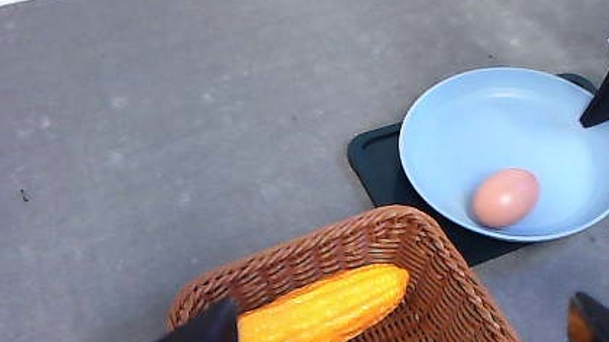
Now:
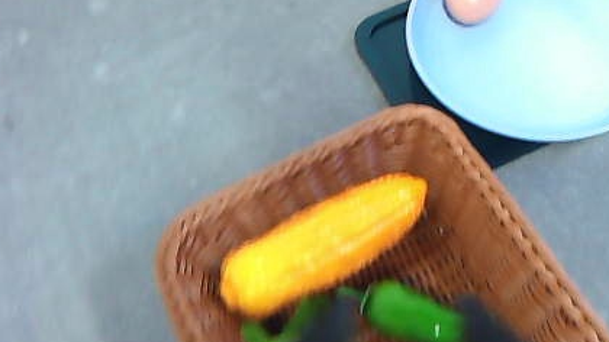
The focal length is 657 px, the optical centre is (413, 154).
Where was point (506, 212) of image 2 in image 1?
[479, 299]
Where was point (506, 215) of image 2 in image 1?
[479, 301]
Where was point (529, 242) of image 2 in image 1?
[498, 325]
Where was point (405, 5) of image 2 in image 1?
[394, 125]
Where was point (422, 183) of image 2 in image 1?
[405, 272]
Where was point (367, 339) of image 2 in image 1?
out of view
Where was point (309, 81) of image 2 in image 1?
[305, 183]
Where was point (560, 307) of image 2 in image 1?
out of view
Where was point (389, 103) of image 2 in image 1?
[376, 205]
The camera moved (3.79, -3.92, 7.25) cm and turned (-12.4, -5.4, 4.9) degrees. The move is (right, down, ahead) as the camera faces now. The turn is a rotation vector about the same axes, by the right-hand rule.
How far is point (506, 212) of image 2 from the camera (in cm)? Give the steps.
Same point in image 1: (479, 299)
Lens distortion: small
With the camera's turn undone = (479, 299) rotated by (12.4, 5.4, -4.9) degrees = (546, 147)
Shift in y = 147 − 212 = -65 px
Pixels from centre = 147 − 154 = -7 px
Depth = (focal length × move down − pixels from centre × move ahead) ÷ shift = (657 × (-3.92) − (-7) × 7.25) ÷ (-65) = (-2575.44 − (-50.75)) ÷ (-65) = -2524.69 ÷ (-65) = 38.8 cm
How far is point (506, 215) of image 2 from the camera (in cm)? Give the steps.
Same point in image 1: (479, 301)
Lens distortion: small
With the camera's turn undone = (479, 301) rotated by (12.4, 5.4, -4.9) degrees = (546, 149)
Shift in y = 149 − 215 = -66 px
Pixels from centre = 149 − 154 = -5 px
Depth = (focal length × move down − pixels from centre × move ahead) ÷ shift = (657 × (-3.92) − (-5) × 7.25) ÷ (-66) = (-2575.44 − (-36.25)) ÷ (-66) = -2539.19 ÷ (-66) = 38.5 cm
